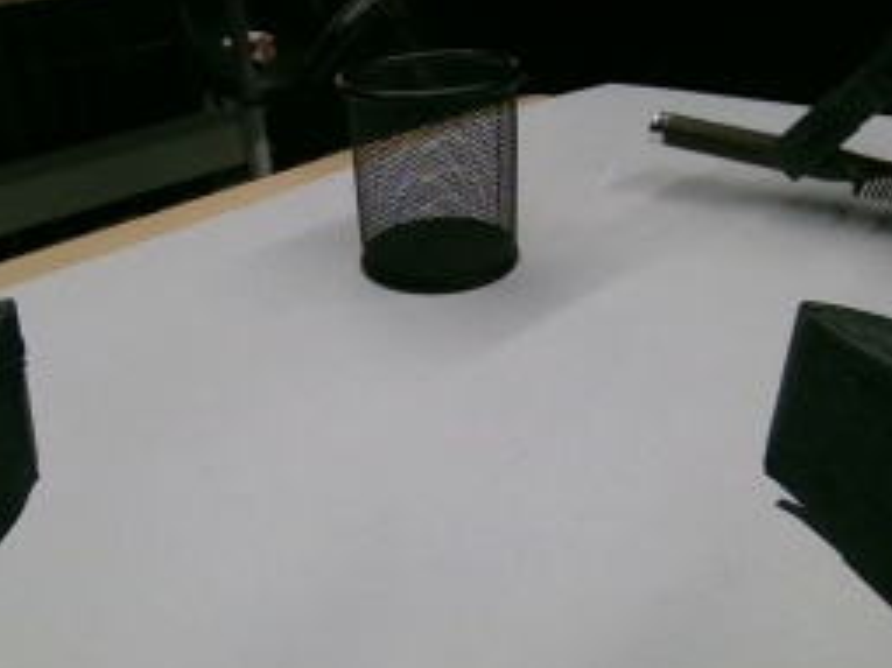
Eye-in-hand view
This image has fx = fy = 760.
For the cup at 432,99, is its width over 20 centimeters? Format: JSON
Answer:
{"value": false}
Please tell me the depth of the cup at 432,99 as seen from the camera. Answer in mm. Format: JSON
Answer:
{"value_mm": 329}
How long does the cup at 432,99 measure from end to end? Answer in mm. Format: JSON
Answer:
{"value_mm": 120}
